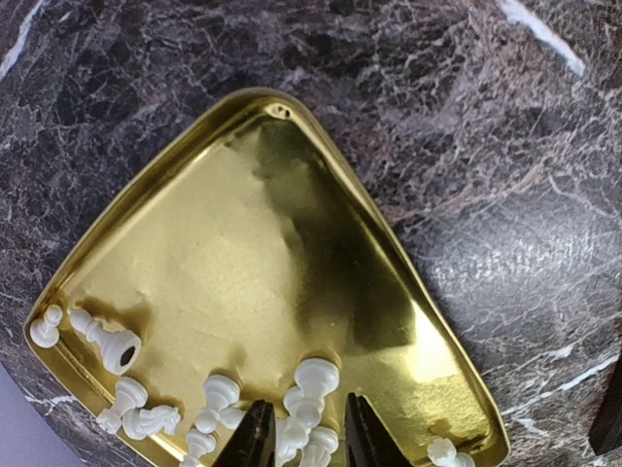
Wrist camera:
**Question:** How far apart are the jaw tips and the gold tray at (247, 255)?
**Answer:** 2.0 inches

